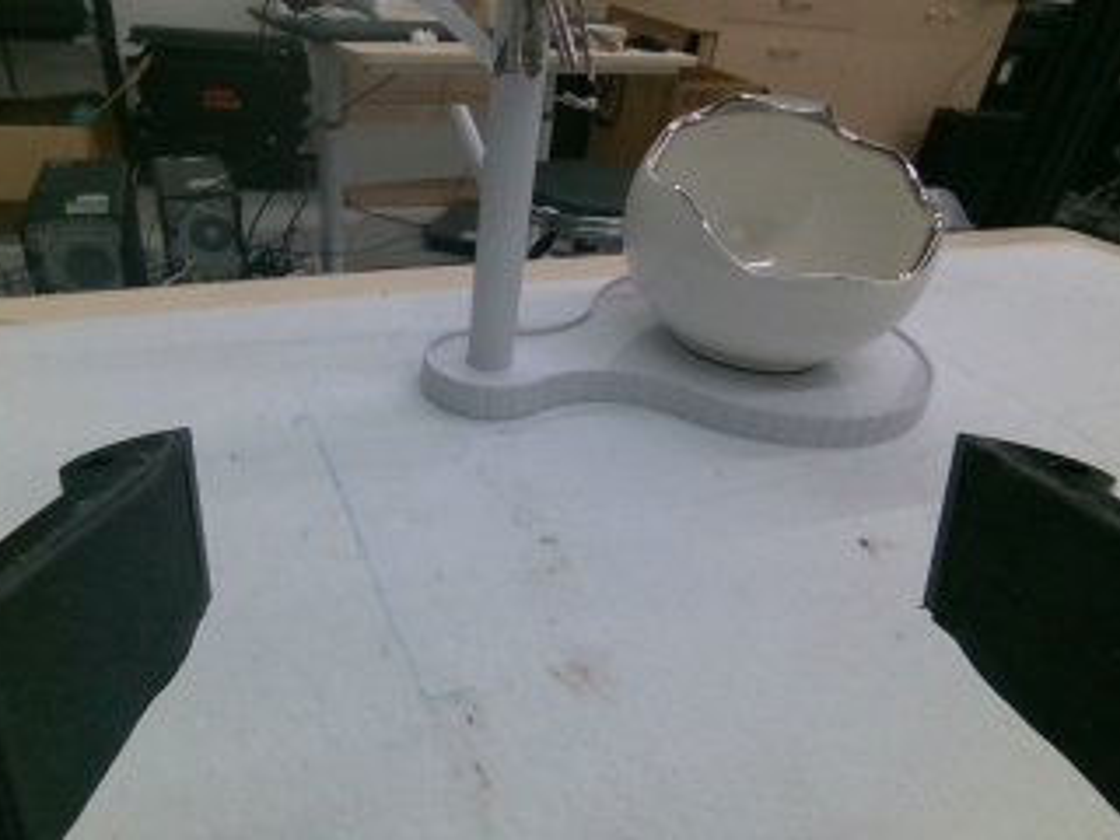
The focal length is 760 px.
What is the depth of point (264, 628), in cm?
21.6
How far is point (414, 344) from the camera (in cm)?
37.1
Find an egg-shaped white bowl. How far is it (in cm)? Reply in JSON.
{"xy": [782, 215], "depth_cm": 38.6}
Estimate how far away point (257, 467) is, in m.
0.28
